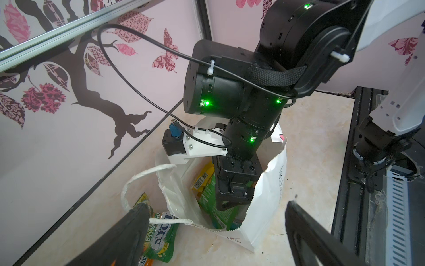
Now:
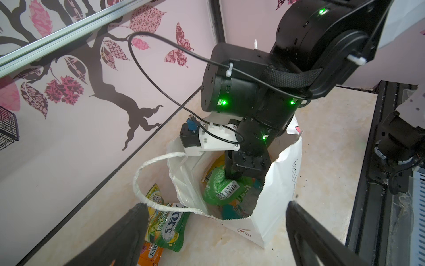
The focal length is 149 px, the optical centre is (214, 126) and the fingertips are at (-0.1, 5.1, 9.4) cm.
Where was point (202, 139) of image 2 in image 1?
[187, 145]
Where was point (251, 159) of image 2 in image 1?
[240, 163]
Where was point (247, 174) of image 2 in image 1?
[236, 180]
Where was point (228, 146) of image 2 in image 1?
[215, 151]
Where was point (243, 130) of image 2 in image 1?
[230, 133]
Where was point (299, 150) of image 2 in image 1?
[284, 157]
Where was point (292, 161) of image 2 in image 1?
[279, 168]
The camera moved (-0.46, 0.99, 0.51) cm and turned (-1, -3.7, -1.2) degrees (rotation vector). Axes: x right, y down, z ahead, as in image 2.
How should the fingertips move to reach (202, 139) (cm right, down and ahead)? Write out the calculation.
In image 1: (187, 145)
Lens distortion: small
Corrected for the turn = (187, 145) rotated by (1, 3.7, 1.2) degrees = (197, 142)
Parallax in x = 197 − 202 = -5 px, too small to triangulate
Estimated depth ≈ 23.7 cm
Right of the camera ≈ -2.0 cm
Down from the camera ≈ 1.8 cm
From the fingertips = (right, down, depth) − fingertips = (-2.0, 1.8, 23.7) − (-0.1, 5.1, 9.4) = (-1.9, -3.3, 14.3) cm
Between the fingers? no
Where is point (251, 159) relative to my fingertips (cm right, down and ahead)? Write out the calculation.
In image 1: (240, 163)
Lens distortion: small
Corrected for the turn = (240, 163) rotated by (1, 3.7, 1.2) degrees = (249, 161)
Parallax in x = 249 − 251 = -2 px, too small to triangulate
Estimated depth ≈ 23.0 cm
Right of the camera ≈ 5.7 cm
Down from the camera ≈ 4.7 cm
From the fingertips = (right, down, depth) − fingertips = (5.7, 4.7, 23.0) − (-0.1, 5.1, 9.4) = (5.8, -0.4, 13.6) cm
Between the fingers? no
